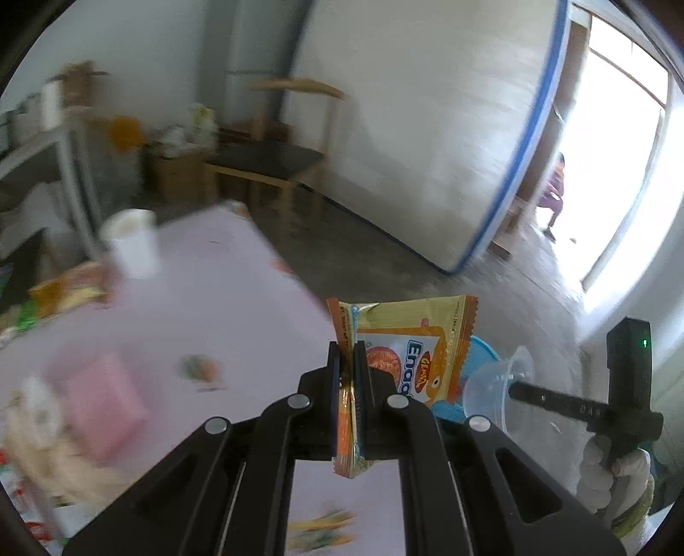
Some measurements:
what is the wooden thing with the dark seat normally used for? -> it's normally used for sitting on.
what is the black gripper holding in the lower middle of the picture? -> a shiny snack packet
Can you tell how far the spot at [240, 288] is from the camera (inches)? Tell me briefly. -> The range from the camera to the spot at [240, 288] is 12.8 inches.
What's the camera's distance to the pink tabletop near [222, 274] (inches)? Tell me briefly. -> The distance between the lens and the pink tabletop near [222, 274] is 13.3 inches.
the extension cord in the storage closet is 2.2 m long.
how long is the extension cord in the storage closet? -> the extension cord is 2.2 m long.
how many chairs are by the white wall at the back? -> just one
